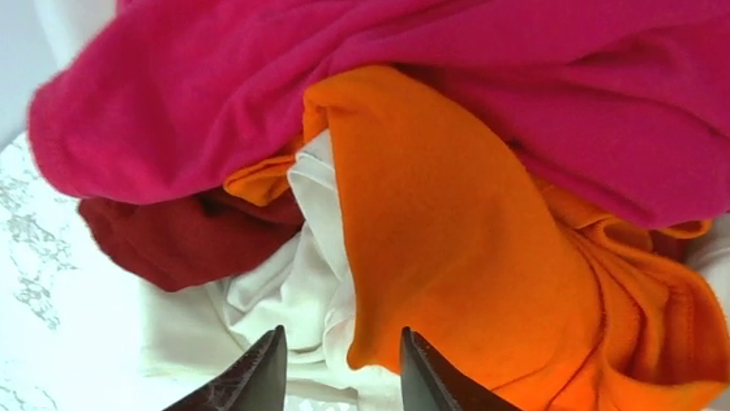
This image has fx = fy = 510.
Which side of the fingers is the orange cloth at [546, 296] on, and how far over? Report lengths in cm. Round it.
right 7 cm
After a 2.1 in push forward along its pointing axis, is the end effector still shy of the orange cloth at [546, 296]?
no
